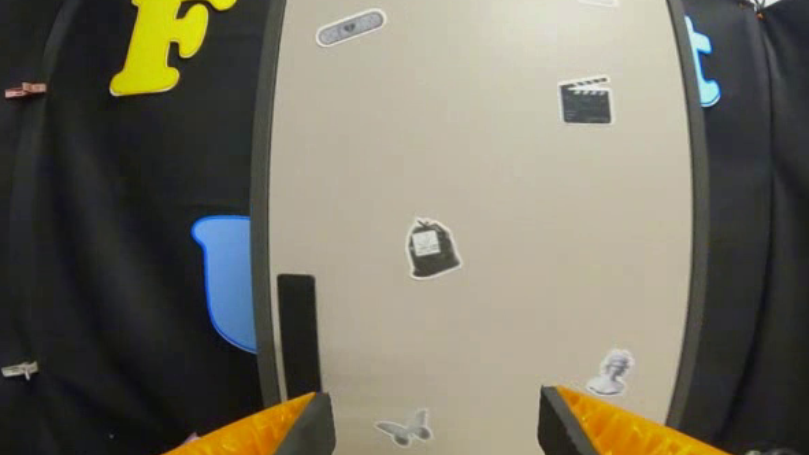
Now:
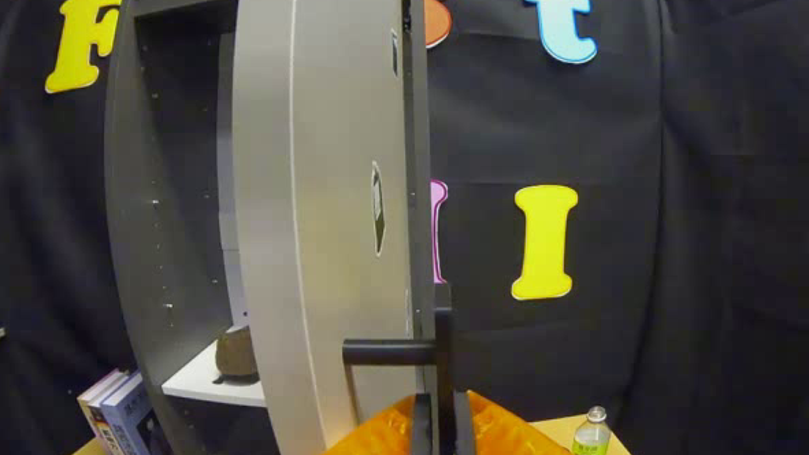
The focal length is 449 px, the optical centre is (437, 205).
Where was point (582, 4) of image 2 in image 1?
[704, 45]
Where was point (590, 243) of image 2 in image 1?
[709, 290]
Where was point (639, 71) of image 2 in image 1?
[753, 116]
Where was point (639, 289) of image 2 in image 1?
[746, 336]
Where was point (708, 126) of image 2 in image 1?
out of view
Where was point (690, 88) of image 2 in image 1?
[801, 133]
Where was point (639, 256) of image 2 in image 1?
[749, 303]
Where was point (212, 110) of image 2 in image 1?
hidden
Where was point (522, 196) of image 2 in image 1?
hidden
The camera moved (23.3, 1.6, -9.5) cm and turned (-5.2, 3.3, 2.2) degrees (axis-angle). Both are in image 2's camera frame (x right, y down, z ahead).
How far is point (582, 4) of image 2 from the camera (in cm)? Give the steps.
Same point in image 1: (704, 45)
Lens distortion: too large to triangulate
Depth ≈ 103.5 cm
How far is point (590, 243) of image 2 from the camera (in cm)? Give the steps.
Same point in image 1: (709, 290)
Lens distortion: too large to triangulate
Depth ≈ 109.3 cm
